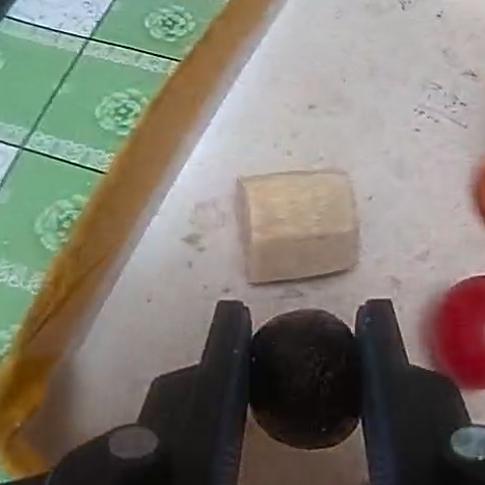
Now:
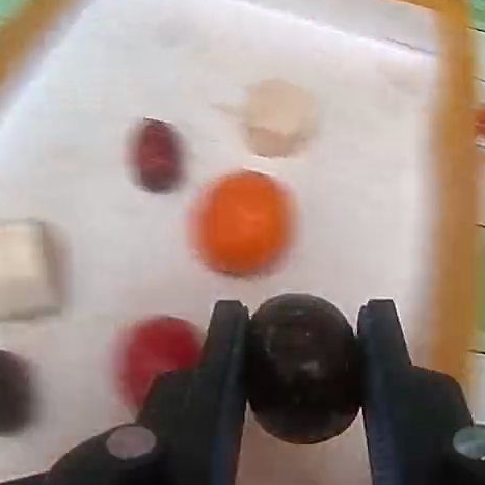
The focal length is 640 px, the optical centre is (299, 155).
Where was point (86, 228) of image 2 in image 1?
[363, 187]
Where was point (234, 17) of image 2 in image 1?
out of view
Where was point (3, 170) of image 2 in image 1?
[261, 122]
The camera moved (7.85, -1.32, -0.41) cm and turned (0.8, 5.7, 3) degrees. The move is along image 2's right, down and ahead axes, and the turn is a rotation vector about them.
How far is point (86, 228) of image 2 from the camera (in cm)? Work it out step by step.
In image 1: (363, 187)
Lens distortion: too large to triangulate
Estimated depth ≈ 22.4 cm
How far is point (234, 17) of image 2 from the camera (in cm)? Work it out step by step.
In image 1: out of view, so can't triangulate
Estimated depth ≈ 31.7 cm
